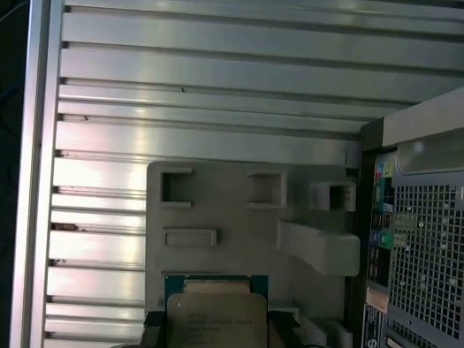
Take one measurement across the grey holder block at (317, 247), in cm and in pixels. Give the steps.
Real size: about 2.8 cm
Endpoints: (313, 268), (321, 230)
Size in pixels = sqrt((321 - 313)^2 + (268 - 230)^2) = 39 px
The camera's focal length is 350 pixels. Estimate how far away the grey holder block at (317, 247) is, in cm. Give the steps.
Depth = focal length * real size / size in pixels = 350 * 2.8 / 39 = 25.1 cm
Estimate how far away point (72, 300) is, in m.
0.381
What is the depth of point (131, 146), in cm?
38.1
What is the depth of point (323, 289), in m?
0.380
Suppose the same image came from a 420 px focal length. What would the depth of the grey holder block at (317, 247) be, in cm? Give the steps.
Depth = focal length * real size / size in pixels = 420 * 2.8 / 39 = 30.2 cm
